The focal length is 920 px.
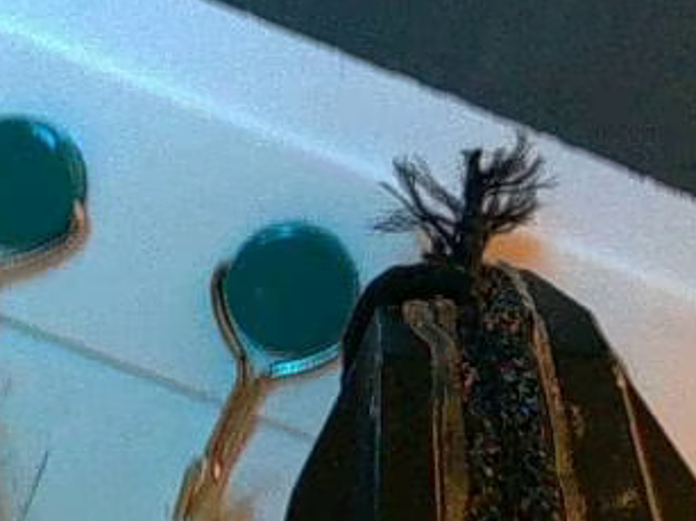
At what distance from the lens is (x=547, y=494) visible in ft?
0.239

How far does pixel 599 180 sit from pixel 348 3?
0.139 ft

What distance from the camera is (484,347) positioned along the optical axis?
86 mm

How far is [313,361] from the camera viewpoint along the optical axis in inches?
4.84

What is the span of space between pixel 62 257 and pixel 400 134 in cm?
4.8

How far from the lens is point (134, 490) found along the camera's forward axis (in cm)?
12.8

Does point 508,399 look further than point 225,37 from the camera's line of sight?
No

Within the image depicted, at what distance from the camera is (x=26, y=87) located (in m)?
0.123

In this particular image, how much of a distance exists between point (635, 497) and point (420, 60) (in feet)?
0.231

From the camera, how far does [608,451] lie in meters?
0.077

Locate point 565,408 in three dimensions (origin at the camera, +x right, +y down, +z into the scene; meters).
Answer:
(0.019, 0.013, 0.080)

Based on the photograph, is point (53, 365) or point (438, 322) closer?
point (438, 322)

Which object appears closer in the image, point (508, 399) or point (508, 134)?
point (508, 399)

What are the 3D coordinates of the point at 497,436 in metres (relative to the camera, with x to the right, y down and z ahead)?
(0.012, 0.014, 0.077)

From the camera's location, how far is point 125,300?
0.125m

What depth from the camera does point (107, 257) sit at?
4.89 inches

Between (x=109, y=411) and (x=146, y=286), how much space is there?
18 millimetres

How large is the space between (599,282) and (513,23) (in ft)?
0.123

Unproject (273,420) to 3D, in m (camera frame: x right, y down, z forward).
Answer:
(-0.010, 0.021, 0.126)

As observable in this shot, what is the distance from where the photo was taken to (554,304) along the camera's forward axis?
0.309 feet

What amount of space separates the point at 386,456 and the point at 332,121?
60mm
